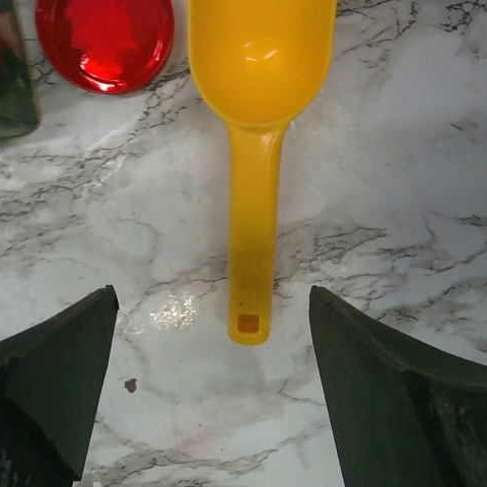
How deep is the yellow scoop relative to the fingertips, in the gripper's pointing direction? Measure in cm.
8.2

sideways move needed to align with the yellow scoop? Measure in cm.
right by 2.0

